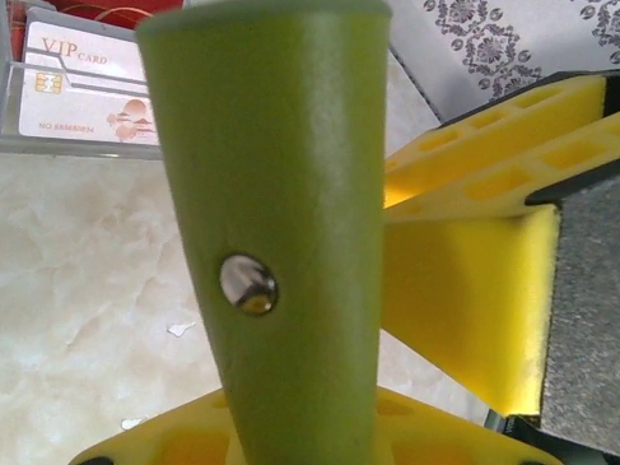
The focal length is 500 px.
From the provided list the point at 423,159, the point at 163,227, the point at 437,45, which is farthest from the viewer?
the point at 437,45

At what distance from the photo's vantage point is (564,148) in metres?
0.080

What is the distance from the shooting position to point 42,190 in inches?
9.74

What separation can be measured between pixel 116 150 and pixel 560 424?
263 millimetres

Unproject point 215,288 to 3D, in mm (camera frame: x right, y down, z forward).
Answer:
(-8, 5, 44)

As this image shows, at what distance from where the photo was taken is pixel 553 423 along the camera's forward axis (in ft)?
0.244

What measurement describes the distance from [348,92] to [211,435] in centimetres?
5.6

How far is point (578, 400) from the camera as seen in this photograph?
0.238ft

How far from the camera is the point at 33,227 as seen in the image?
0.237 meters

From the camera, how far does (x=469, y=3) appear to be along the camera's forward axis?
59.2cm

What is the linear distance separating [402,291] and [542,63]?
596 mm

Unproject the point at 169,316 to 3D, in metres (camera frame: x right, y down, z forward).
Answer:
(-0.074, 0.044, 0.264)

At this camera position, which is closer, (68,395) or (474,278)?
(474,278)

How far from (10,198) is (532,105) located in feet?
0.748

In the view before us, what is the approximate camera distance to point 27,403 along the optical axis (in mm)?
206

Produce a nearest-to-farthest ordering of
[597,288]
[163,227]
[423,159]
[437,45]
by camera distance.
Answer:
[597,288], [423,159], [163,227], [437,45]

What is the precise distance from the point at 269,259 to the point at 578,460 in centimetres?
42.7

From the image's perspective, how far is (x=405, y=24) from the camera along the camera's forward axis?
640 millimetres

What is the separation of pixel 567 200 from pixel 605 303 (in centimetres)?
1.6

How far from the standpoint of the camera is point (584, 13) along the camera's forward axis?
538mm

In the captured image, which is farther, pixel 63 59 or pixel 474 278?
pixel 63 59

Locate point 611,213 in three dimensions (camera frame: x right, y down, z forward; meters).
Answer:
(0.039, -0.002, 0.064)

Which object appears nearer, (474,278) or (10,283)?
(474,278)
